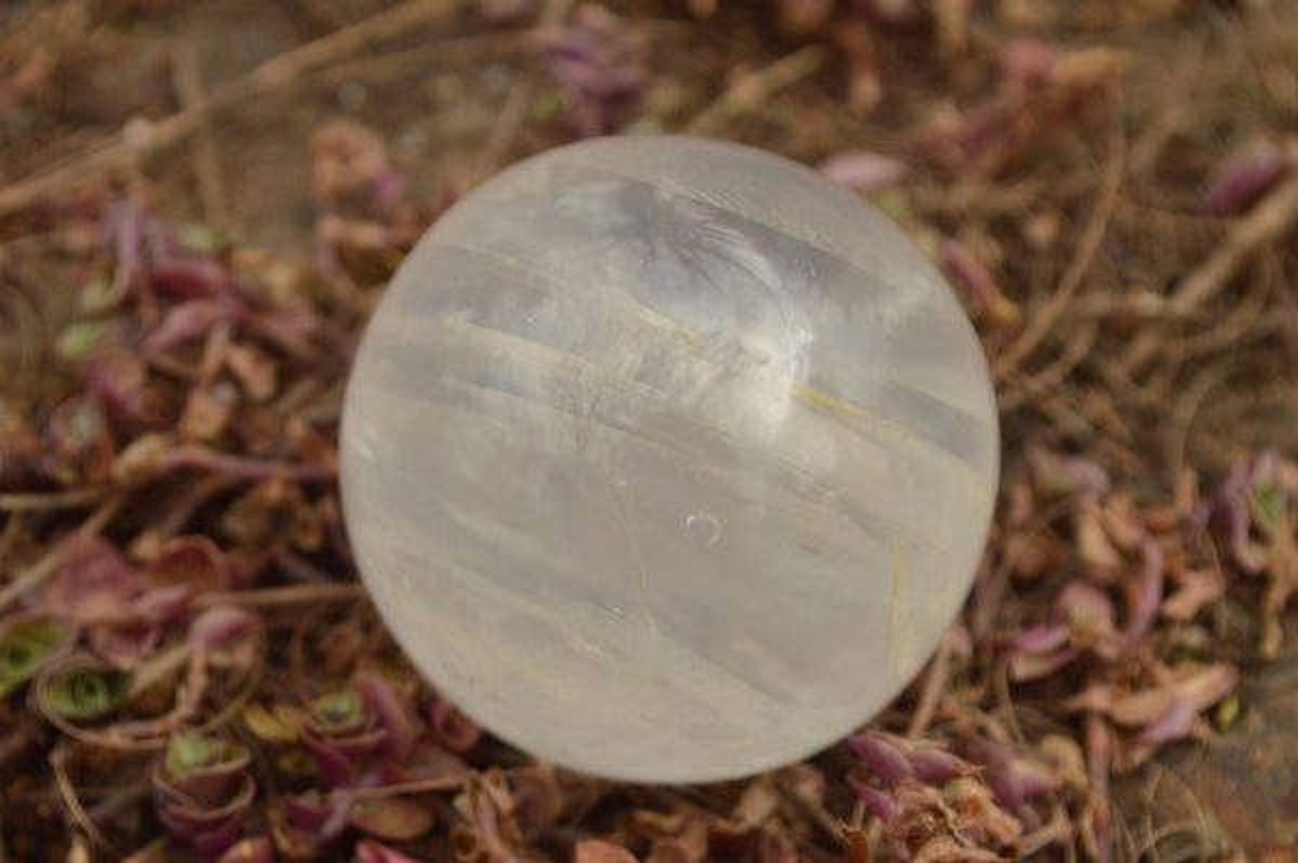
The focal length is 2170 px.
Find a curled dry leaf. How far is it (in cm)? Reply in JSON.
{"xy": [864, 169], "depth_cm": 23.5}
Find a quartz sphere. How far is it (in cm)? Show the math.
Pixel: (667, 455)
Endpoints: (362, 344), (972, 572)
Size in the image = sqrt((972 - 362)**2 + (572 - 344)**2) = 651 px
Actual size ~ 5.1 cm
Depth = focal length * actual size / size in the image = 2170 * 5.1 / 651 = 17.0 cm
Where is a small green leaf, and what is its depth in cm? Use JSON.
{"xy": [85, 688], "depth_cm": 19.9}
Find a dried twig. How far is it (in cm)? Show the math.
Pixel: (1074, 267)
Endpoints: (1002, 379), (1123, 139)
Size in the image = sqrt((1123 - 1002)**2 + (379 - 139)**2) = 269 px
Actual size ~ 2.9 cm
Depth = focal length * actual size / size in the image = 2170 * 2.9 / 269 = 23.4 cm
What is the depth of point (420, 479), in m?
0.17
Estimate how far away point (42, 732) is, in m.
0.20
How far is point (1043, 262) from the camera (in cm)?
23.8
